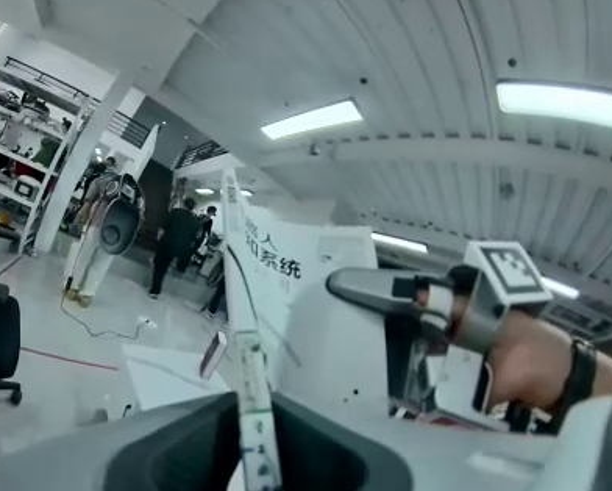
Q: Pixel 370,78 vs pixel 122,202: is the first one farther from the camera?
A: yes
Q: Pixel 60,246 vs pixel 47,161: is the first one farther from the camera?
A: yes
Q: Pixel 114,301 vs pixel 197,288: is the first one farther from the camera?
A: no
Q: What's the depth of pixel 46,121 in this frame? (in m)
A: 1.46 m
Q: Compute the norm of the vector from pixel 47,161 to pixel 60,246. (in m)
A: 1.17 m
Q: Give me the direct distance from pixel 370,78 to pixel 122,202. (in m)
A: 2.26 m
